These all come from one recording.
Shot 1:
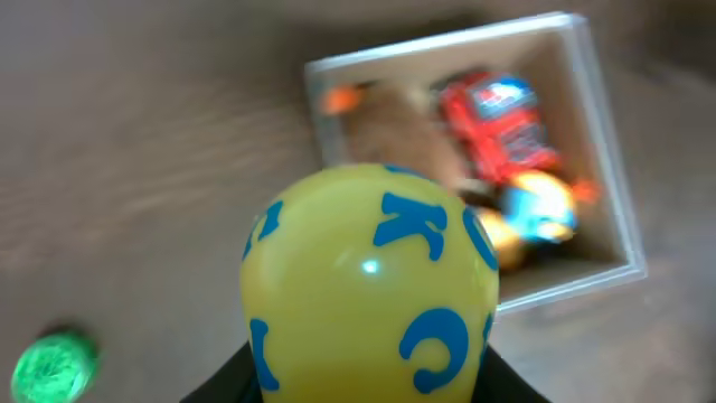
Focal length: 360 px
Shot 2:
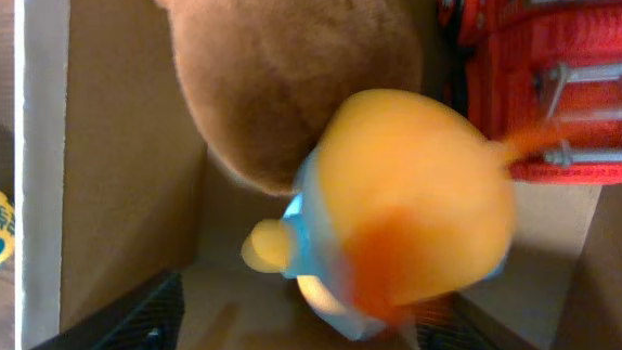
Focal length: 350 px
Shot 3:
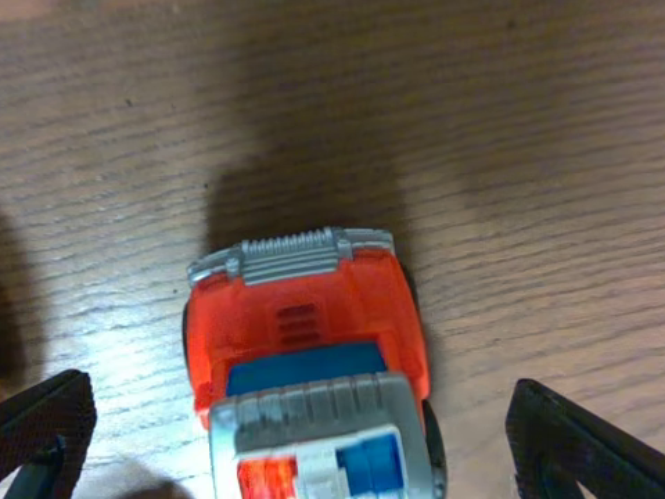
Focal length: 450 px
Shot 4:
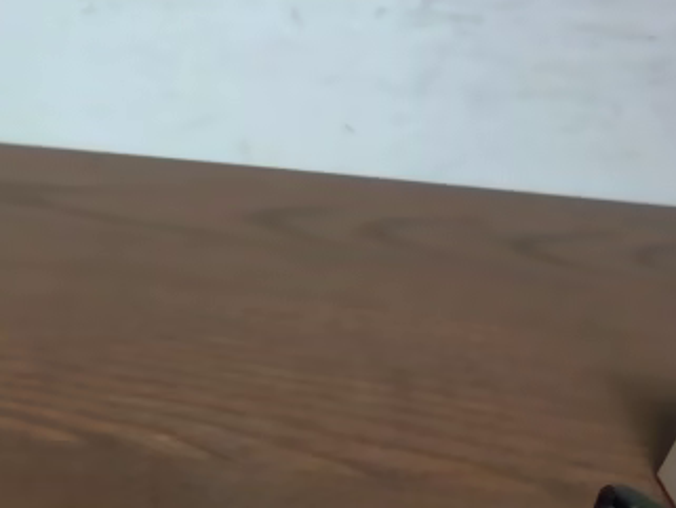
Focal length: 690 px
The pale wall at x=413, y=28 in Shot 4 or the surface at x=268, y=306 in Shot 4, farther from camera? The pale wall at x=413, y=28 in Shot 4
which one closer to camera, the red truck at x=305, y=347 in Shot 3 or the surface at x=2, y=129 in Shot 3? The red truck at x=305, y=347 in Shot 3
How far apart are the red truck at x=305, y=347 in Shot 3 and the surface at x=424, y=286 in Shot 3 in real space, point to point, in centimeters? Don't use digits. Six centimetres
